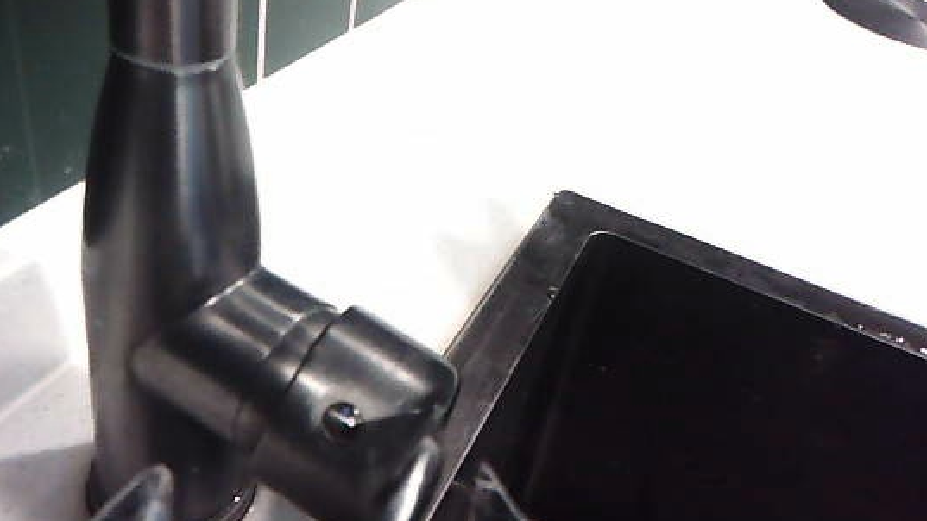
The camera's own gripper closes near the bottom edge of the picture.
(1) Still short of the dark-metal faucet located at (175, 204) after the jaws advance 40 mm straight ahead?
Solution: Yes
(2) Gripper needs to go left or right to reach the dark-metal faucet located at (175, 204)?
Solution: I'd say left.
